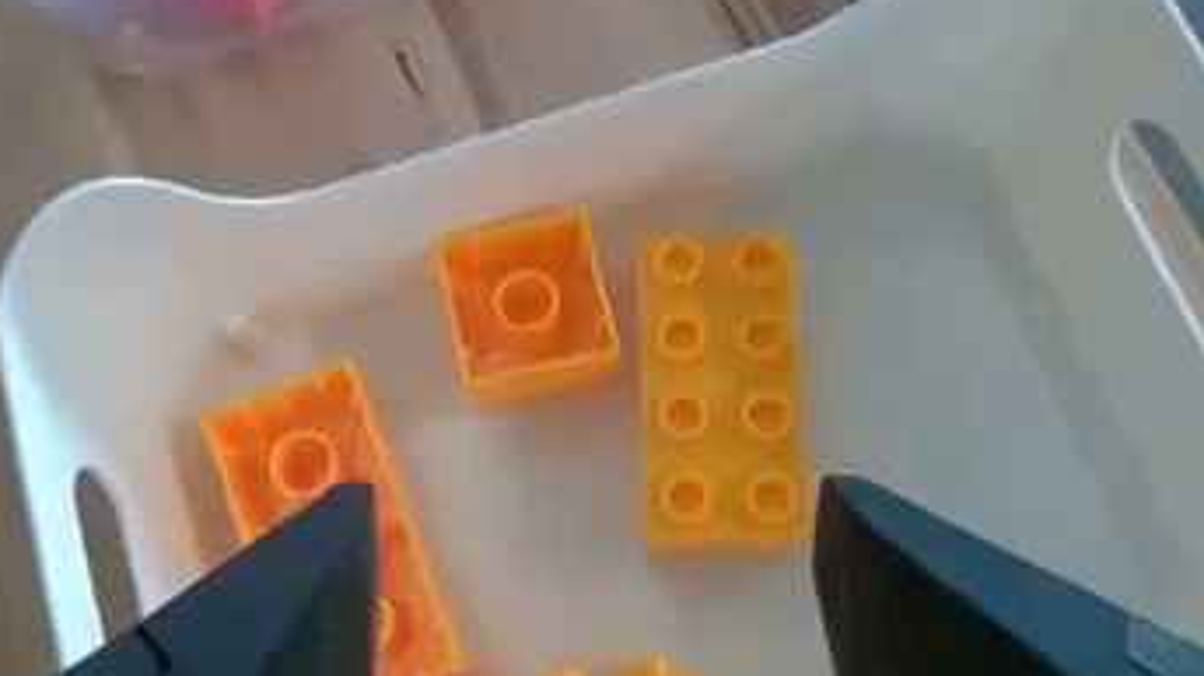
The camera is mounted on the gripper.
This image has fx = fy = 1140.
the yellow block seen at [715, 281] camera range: 9.2 inches
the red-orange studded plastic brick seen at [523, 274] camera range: 9.3 inches
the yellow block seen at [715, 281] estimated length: 2.5 inches
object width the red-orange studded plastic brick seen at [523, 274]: 1.3 inches
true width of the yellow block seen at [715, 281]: 1.2 inches
